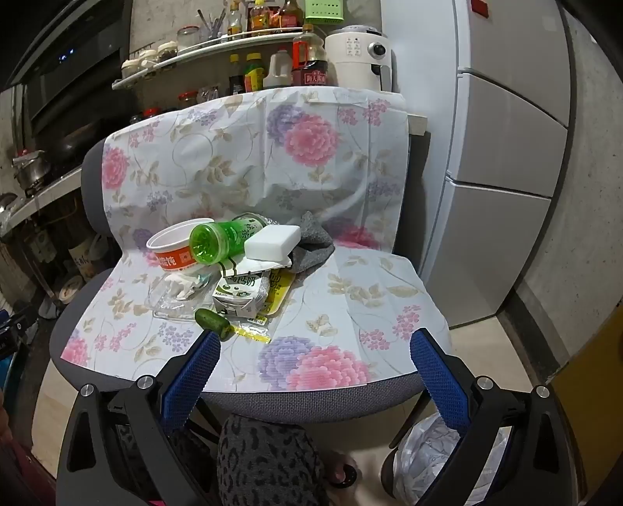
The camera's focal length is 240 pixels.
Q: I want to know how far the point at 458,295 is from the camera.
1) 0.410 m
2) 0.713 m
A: 2) 0.713 m
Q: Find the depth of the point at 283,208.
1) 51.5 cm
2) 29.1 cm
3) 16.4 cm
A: 1) 51.5 cm
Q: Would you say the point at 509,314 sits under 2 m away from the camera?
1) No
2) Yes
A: 2) Yes
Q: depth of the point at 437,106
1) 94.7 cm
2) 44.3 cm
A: 2) 44.3 cm
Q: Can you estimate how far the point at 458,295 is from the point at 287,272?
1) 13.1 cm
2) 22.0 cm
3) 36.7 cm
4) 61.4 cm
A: 4) 61.4 cm
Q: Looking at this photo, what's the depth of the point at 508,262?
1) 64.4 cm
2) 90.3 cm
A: 1) 64.4 cm
